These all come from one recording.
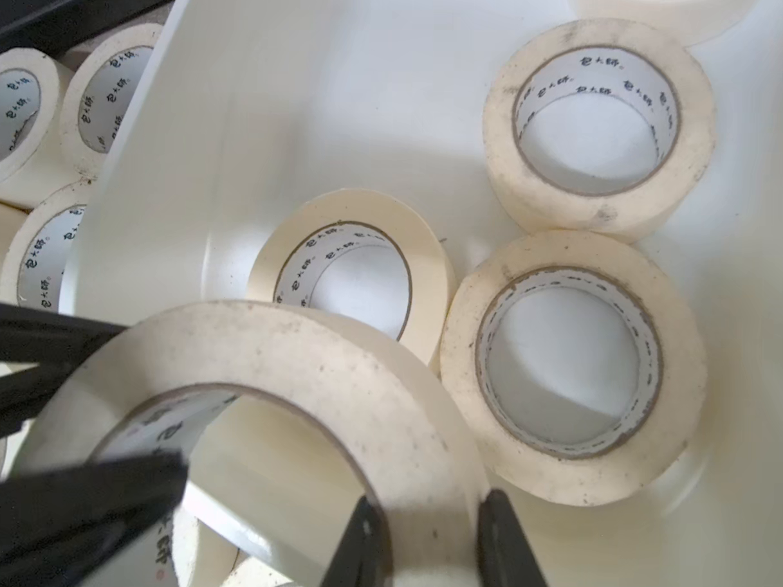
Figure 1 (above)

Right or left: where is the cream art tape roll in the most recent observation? Right
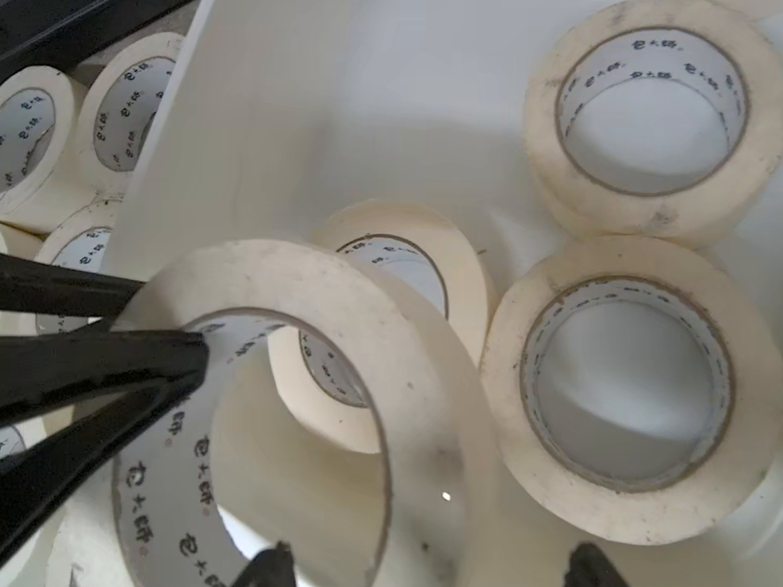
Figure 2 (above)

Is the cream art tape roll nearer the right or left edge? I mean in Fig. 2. Right
